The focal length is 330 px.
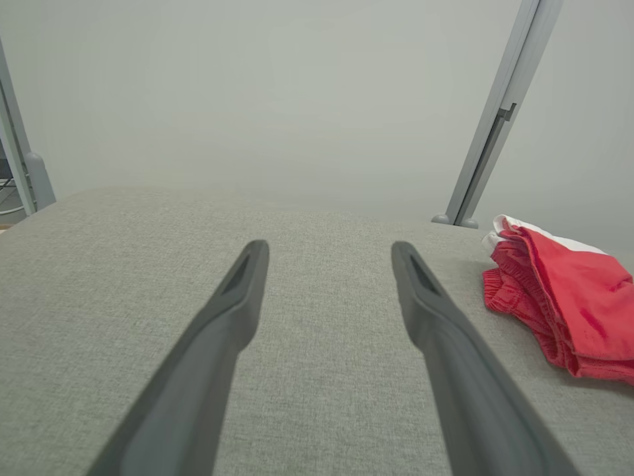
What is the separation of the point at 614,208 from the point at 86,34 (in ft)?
3.875

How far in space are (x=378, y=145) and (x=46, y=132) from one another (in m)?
0.756

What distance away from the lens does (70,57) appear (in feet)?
2.156

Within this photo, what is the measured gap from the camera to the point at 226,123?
69.2 centimetres

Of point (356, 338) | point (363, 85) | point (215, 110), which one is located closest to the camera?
point (356, 338)

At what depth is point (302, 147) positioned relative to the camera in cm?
69.8

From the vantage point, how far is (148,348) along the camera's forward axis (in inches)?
9.14

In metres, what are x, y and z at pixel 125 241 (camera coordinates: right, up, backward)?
(-0.193, -0.004, -0.337)

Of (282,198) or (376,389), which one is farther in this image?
(282,198)

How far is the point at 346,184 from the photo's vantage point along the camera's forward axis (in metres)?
0.732

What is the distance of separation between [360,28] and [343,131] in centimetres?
18.8

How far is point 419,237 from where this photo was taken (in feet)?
1.309

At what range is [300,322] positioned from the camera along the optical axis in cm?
26.1

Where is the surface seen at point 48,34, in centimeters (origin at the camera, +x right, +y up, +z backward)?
(-53.3, 40.3, -63.6)

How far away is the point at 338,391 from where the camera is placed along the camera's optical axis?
0.215 meters

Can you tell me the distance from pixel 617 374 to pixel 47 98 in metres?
1.026

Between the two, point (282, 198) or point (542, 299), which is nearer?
point (542, 299)

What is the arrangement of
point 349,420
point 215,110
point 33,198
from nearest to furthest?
point 349,420 → point 215,110 → point 33,198

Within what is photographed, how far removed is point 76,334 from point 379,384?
8.48 inches

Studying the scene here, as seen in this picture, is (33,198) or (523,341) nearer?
(523,341)

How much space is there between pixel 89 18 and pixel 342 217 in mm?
638

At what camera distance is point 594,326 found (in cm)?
21.9

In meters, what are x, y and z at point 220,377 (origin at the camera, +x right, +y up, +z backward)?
(-0.020, -0.030, -0.070)
